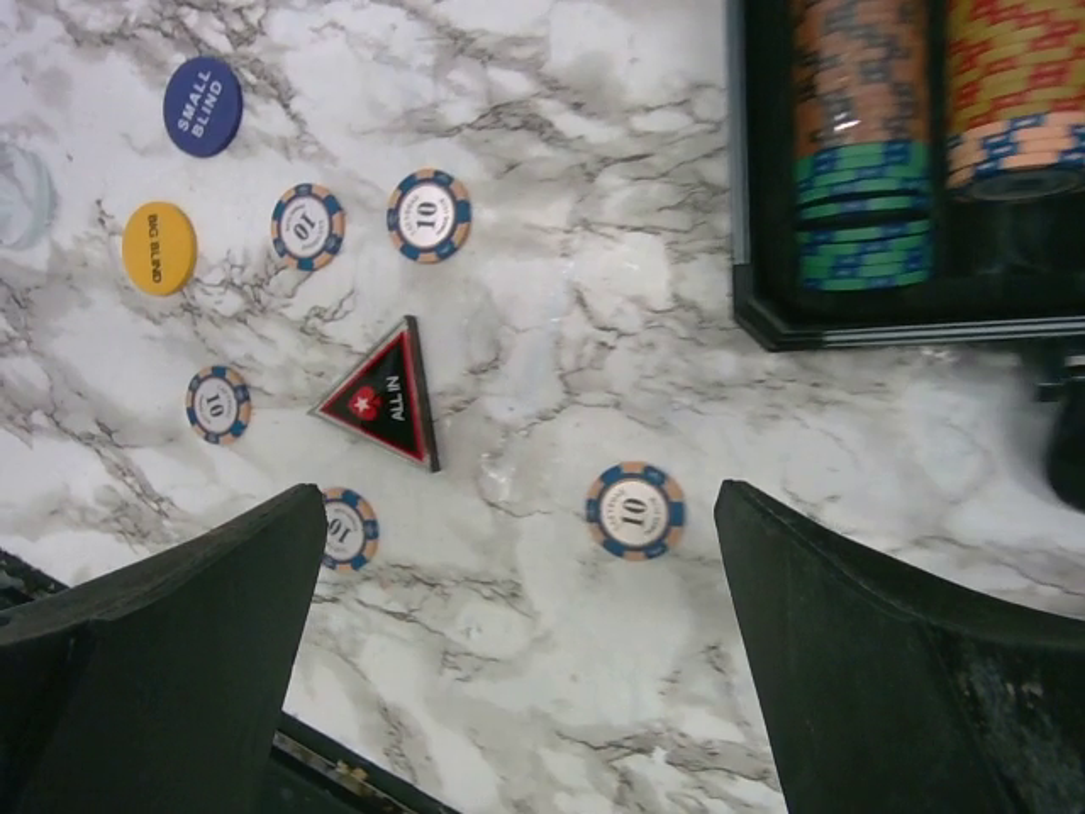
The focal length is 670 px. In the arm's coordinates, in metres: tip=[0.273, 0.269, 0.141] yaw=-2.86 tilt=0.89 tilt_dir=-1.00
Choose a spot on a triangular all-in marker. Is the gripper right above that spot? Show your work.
Triangular all-in marker: pixel (382, 397)
Where the gripper would land: (637, 449)
Offset right in the picture ≈ -0.114 m
Offset up in the picture ≈ 0.022 m
Picture right, in the arm's axes = (cos(yaw), sin(yaw)) = (cos(-2.86), sin(-2.86)) = (-0.961, -0.278)
Picture up, in the arm's axes = (-sin(yaw), cos(yaw)) = (0.278, -0.961)
Move = offset right * picture right + offset up * picture up = -0.114 * (-0.961, -0.278) + 0.022 * (0.278, -0.961) = (0.116, 0.011) m
Target = tip + move = (0.273, 0.269) + (0.116, 0.011) = (0.389, 0.280) m
Distance to move = sqrt(0.116^2 + 0.011^2) = 0.117 m
Lined up (within 0.02 m)? 0.117 >= 0.02, so no
